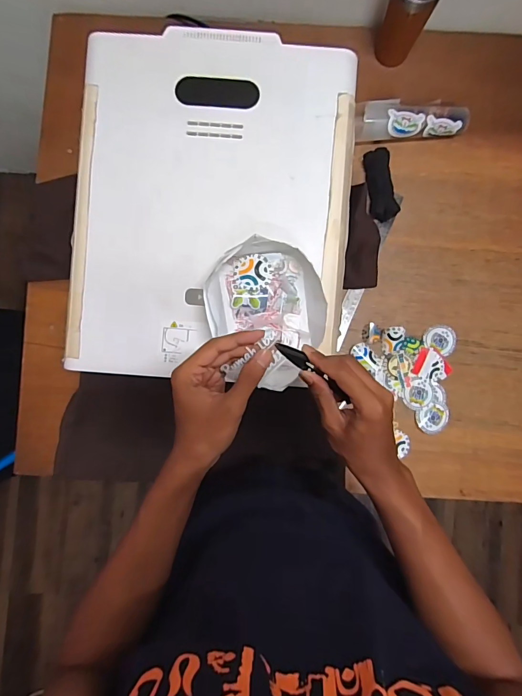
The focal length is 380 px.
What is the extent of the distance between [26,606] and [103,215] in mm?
1650

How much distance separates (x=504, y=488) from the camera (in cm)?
71.1

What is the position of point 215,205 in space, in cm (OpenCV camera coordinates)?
(-6.8, -21.2, 56.6)

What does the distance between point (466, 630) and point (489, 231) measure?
0.65 m

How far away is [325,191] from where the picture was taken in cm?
55.5

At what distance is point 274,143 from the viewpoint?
1.836 ft

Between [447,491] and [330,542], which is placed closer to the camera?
[330,542]

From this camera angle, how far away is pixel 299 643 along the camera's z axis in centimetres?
28.6

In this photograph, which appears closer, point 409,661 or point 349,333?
point 409,661

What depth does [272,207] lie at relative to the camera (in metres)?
0.56

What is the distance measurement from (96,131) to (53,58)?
0.34 meters

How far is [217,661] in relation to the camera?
25.6 centimetres

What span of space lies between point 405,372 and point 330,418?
374 millimetres

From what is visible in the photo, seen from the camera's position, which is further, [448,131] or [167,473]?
[448,131]

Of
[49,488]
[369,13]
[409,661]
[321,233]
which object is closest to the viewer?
[409,661]

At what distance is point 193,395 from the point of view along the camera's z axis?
1.183ft

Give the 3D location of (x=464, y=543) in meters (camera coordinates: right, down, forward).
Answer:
(0.797, 0.765, 1.490)

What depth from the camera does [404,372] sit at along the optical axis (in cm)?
70.6

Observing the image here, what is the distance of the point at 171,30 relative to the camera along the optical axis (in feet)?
1.87

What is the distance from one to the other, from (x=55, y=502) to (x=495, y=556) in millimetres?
1726

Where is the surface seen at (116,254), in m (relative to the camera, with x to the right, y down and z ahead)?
(-0.212, -0.138, 0.558)

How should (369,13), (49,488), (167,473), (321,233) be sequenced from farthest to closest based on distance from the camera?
(49,488), (369,13), (321,233), (167,473)

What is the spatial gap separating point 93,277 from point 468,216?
0.68m
